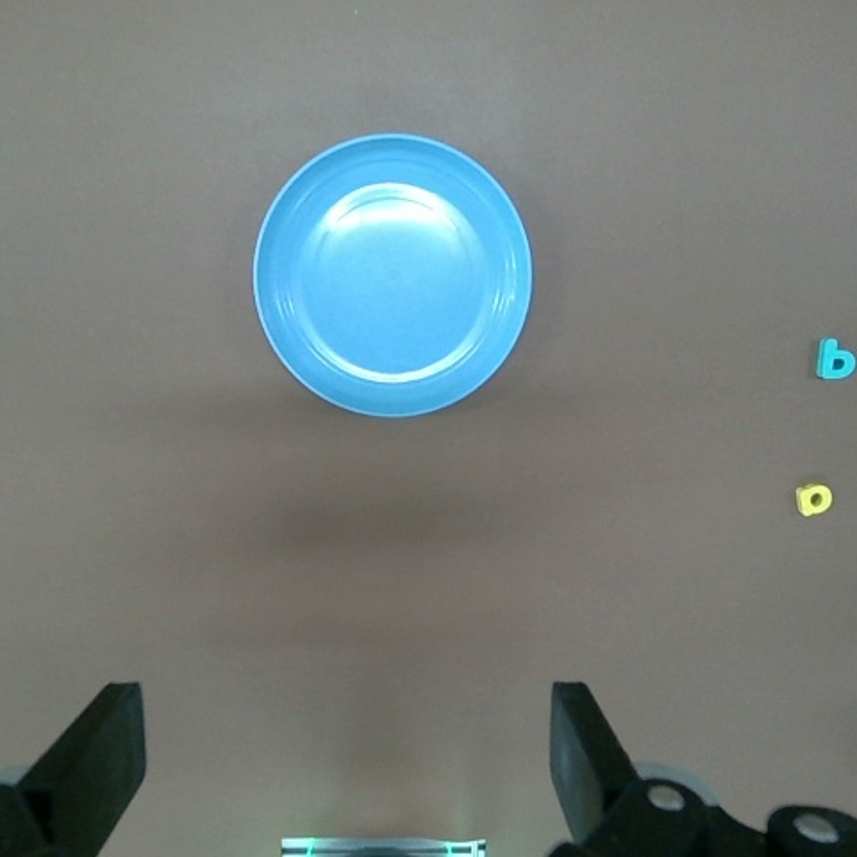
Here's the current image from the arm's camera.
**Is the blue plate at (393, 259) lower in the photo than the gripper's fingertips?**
no

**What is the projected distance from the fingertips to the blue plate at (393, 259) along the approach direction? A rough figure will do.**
about 36 centimeters

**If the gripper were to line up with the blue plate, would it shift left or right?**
right

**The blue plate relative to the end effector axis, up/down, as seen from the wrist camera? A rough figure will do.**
16 centimeters up

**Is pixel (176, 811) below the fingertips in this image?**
yes

